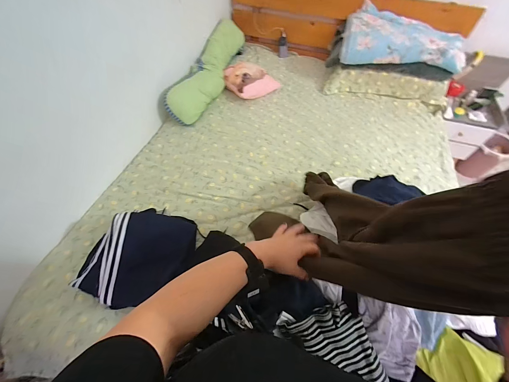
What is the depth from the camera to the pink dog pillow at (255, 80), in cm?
133.1
